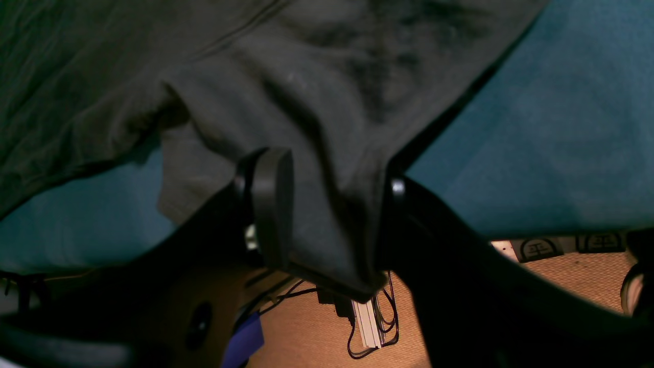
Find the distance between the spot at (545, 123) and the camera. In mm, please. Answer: 89
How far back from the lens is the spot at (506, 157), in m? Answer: 0.094
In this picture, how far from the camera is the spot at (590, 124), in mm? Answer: 84
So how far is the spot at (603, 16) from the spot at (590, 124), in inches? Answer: 1.2
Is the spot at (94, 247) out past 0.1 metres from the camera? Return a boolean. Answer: True
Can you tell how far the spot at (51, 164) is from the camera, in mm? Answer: 225
